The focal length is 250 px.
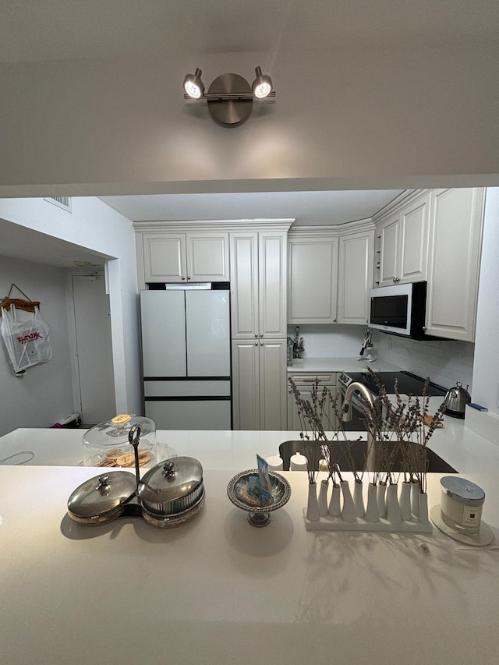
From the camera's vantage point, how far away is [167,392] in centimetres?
244

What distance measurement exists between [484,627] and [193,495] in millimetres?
626

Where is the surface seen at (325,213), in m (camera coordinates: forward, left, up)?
(2.33, -0.72, 1.12)

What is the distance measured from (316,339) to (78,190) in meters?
2.77

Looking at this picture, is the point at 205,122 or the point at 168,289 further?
the point at 168,289

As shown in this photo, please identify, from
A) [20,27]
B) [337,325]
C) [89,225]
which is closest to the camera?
[20,27]

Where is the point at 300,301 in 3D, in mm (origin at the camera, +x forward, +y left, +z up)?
(2779, -573, 350)

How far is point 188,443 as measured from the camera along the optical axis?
1324 mm

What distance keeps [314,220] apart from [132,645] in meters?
2.82

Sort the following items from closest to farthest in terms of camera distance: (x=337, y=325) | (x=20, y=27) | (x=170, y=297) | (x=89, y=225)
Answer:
(x=20, y=27), (x=89, y=225), (x=170, y=297), (x=337, y=325)

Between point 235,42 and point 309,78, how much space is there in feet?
0.78

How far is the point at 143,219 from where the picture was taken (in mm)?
2424

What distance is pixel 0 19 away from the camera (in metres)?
0.66

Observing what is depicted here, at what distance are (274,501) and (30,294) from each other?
3.23 m

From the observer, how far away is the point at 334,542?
0.61 metres

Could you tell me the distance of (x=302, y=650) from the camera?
0.42 meters

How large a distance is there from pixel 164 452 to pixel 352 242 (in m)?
2.56

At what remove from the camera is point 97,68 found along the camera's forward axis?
76 centimetres

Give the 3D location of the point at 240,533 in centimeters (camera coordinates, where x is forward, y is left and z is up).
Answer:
(64, 2, -52)

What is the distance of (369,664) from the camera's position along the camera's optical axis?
404mm

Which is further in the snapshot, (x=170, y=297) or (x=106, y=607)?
(x=170, y=297)

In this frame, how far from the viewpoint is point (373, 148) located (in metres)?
0.73

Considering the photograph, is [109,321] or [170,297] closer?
[170,297]
